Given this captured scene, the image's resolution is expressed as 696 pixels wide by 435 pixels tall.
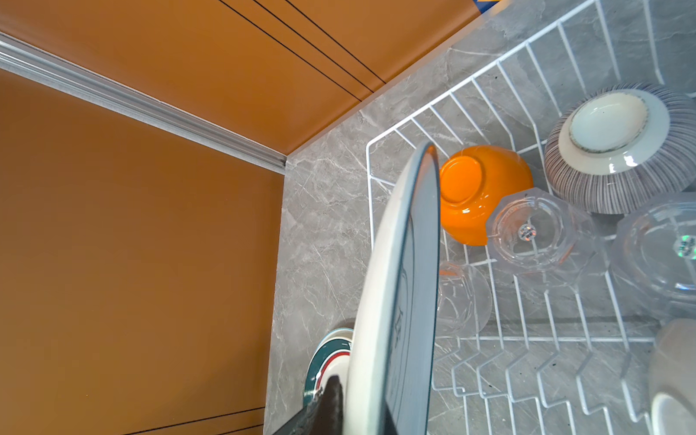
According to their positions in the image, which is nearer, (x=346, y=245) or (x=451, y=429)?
(x=451, y=429)

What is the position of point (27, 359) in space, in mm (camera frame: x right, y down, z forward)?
(-532, 221, 488)

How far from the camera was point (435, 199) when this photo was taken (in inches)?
5.25

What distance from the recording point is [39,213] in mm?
534

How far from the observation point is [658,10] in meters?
0.291

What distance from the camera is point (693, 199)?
169 mm

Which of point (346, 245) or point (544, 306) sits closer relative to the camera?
point (544, 306)

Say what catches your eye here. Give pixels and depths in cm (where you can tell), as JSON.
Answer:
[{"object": "ribbed bowl", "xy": [626, 143], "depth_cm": 22.0}, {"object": "clear glass cups", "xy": [536, 233]}]

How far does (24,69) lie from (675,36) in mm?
958

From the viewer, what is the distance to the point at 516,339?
31.0 cm

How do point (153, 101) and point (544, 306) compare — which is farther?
point (153, 101)

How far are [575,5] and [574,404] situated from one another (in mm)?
418

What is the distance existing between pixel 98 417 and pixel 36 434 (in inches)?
3.05

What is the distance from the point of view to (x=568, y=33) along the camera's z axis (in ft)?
1.147

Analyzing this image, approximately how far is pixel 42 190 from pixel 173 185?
213 millimetres

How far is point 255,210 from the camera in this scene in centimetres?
81.6

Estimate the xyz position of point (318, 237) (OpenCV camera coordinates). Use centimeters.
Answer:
(-6.4, 4.2, 64.5)

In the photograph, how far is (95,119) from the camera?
61.8 cm
